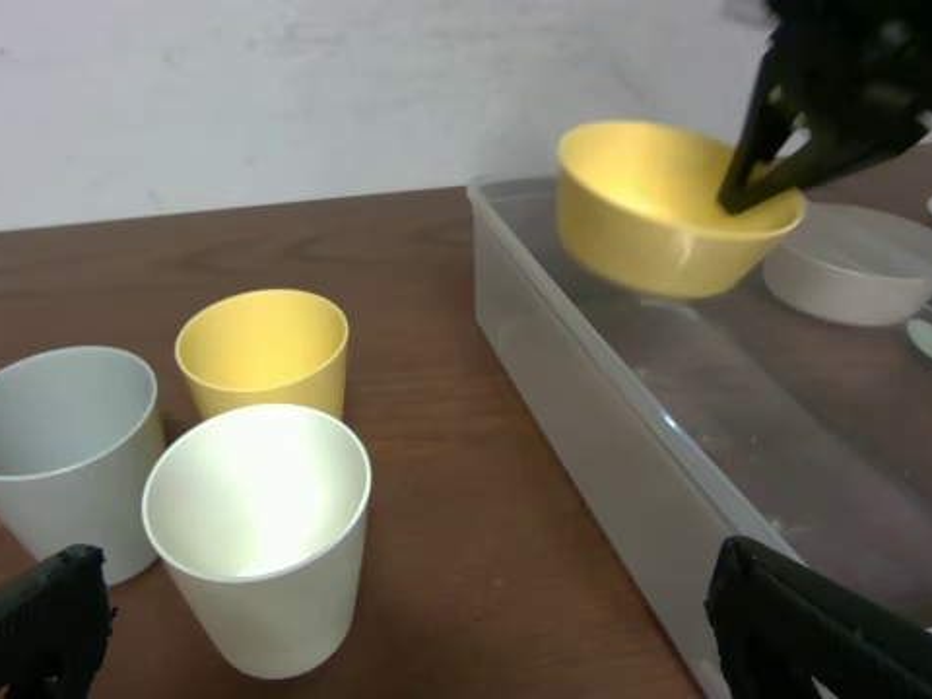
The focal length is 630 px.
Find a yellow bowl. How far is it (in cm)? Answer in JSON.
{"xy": [653, 235], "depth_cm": 29.3}
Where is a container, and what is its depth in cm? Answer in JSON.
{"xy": [833, 274], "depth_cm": 40.3}
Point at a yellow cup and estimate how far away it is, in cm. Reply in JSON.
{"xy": [265, 340], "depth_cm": 31.6}
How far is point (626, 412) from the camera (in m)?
0.23
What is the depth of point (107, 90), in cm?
50.2
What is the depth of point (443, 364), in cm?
39.9
